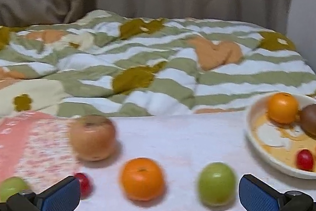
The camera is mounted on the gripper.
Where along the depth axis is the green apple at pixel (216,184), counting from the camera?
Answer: In this image, the depth of the green apple at pixel (216,184) is roughly 0.305 m.
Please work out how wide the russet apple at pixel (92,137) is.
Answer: In reality, the russet apple at pixel (92,137) is 0.068 m wide.
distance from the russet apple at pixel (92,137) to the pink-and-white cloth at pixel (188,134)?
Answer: Going straight from the russet apple at pixel (92,137) to the pink-and-white cloth at pixel (188,134) covers 0.158 m.
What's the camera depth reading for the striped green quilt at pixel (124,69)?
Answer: The striped green quilt at pixel (124,69) is at a depth of 0.932 m.
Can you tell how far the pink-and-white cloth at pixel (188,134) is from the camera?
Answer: The image puts the pink-and-white cloth at pixel (188,134) at a depth of 0.430 m.
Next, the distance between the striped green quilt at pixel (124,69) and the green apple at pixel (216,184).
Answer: In the real scene, the striped green quilt at pixel (124,69) and the green apple at pixel (216,184) are separated by 0.702 m, point to point.
